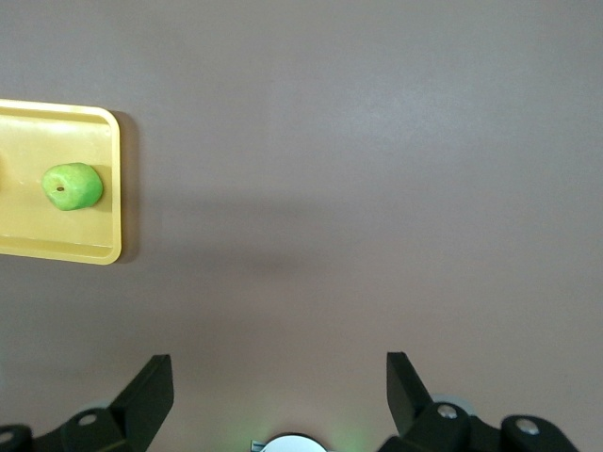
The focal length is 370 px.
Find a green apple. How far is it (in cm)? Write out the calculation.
Location: (72, 185)
Edges: (67, 164), (76, 208)
Size in the image = sqrt((76 - 67)^2 + (208 - 164)^2) = 45 px
Real size: about 7.0 cm
Depth = focal length * real size / size in the image = 370 * 7.0 / 45 = 57.6 cm
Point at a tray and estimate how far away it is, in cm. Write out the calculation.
Location: (42, 136)
Edges: (60, 104), (60, 259)
Size in the image = 259 - 104 = 155 px
Real size: about 26.0 cm
Depth = focal length * real size / size in the image = 370 * 26.0 / 155 = 62.1 cm
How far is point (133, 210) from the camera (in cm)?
63.6
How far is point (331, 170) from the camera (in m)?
0.59
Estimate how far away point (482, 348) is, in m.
0.63
